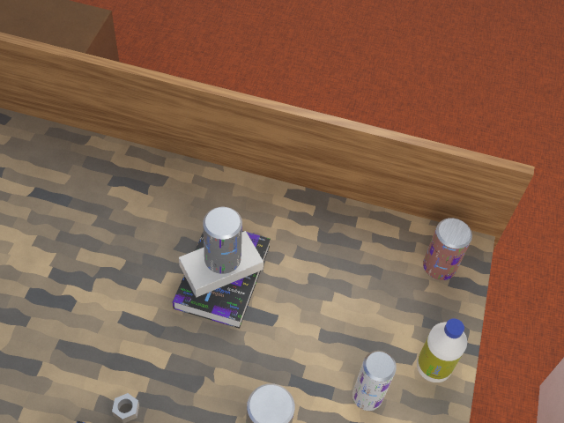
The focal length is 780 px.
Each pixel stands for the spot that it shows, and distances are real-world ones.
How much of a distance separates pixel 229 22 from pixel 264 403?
1823 millimetres

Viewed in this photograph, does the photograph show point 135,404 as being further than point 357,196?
No

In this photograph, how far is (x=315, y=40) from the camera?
2718 millimetres

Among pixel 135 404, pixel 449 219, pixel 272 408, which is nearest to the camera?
pixel 272 408

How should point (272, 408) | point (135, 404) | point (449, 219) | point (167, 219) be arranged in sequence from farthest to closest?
1. point (167, 219)
2. point (449, 219)
3. point (135, 404)
4. point (272, 408)

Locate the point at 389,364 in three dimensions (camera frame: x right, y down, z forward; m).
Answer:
(0.171, 0.242, 1.225)

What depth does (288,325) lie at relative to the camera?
140.2 cm

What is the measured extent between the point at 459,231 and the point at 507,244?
0.941m

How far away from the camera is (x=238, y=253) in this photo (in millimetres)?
1358

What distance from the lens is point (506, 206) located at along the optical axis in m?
1.461

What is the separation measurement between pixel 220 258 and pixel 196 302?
10.3 centimetres

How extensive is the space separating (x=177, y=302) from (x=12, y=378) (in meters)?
0.299

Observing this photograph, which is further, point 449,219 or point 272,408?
point 449,219

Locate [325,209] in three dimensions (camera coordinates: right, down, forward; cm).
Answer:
(8.7, -0.4, 155.5)

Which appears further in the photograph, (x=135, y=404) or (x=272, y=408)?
(x=135, y=404)

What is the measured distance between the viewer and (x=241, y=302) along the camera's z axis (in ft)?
4.567

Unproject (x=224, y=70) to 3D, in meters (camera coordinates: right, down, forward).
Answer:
(-0.193, -0.470, 2.603)

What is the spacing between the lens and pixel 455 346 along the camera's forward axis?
1262 millimetres

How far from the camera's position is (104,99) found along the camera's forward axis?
153.6cm

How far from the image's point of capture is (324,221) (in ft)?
5.046

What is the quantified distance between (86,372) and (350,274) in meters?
0.506

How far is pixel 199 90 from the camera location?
56.69 inches

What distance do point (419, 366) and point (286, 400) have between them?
27.9 cm
